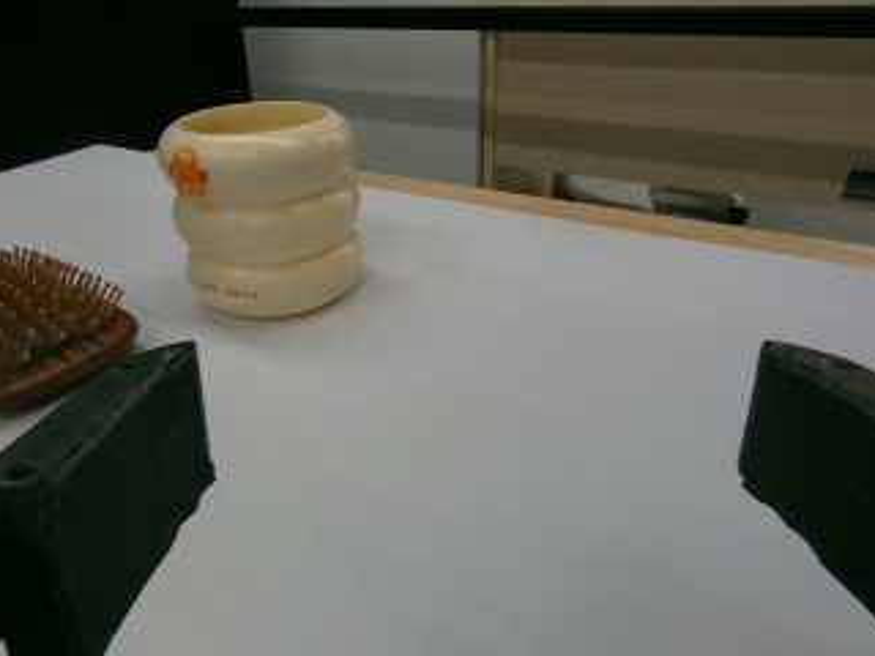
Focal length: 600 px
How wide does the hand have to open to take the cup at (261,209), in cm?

Approx. 9.8 centimetres.

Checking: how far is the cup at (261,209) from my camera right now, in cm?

Approx. 29.7 centimetres.

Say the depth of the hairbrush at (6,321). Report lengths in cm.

Approx. 28.2 centimetres.

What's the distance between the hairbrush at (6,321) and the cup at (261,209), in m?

Approx. 0.132 metres.

